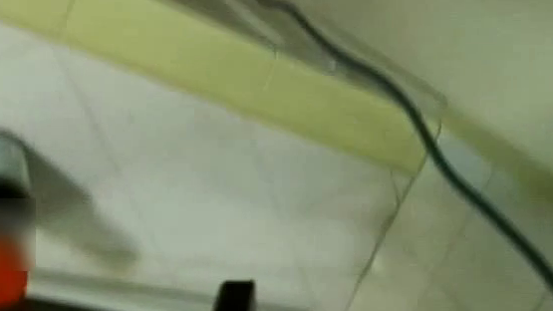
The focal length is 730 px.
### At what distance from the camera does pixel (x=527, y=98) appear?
Looks like 24.4 in.

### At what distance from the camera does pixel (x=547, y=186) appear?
Looks like 21.8 in.

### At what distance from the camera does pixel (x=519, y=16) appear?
Looks like 27.3 in.

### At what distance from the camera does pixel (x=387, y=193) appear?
Looks like 26.9 in.

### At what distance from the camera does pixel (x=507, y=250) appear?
Looks like 22.3 in.

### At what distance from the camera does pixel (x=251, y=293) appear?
Looks like 5.8 in.

